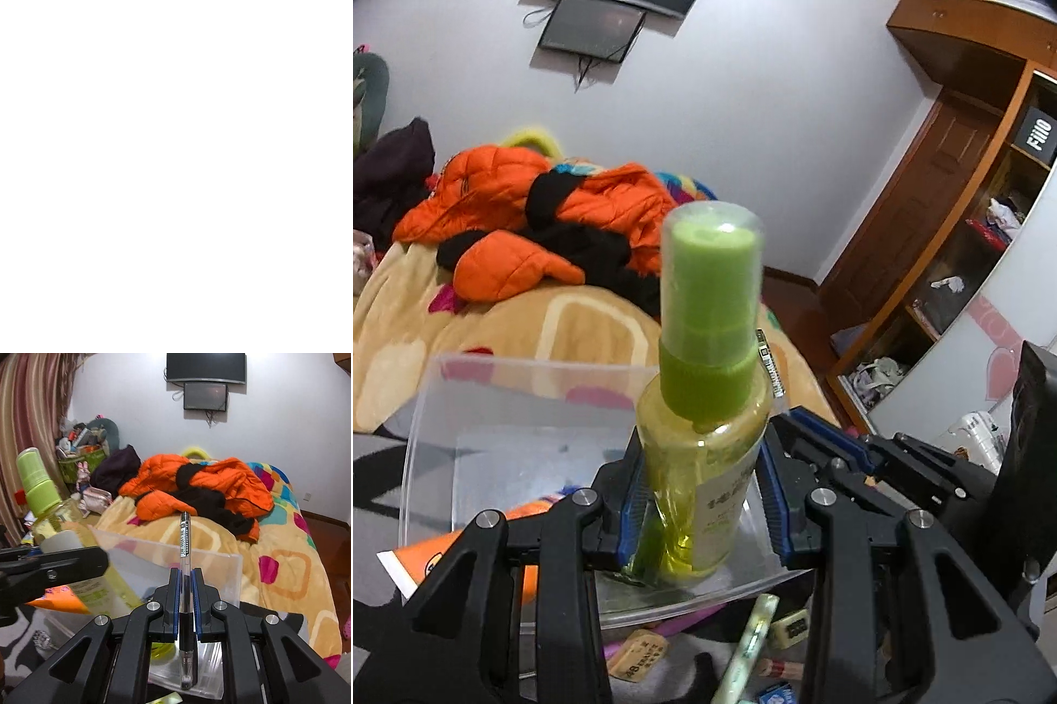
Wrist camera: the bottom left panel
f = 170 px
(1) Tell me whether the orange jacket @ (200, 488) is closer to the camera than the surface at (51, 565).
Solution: No.
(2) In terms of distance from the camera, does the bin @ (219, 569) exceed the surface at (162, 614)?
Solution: Yes.
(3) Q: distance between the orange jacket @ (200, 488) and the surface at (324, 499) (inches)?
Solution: 72.9 inches.
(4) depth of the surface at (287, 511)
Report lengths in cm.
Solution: 62.3 centimeters.
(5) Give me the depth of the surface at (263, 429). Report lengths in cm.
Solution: 121.0 centimeters.
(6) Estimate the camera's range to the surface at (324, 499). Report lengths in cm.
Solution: 135.2 centimeters.
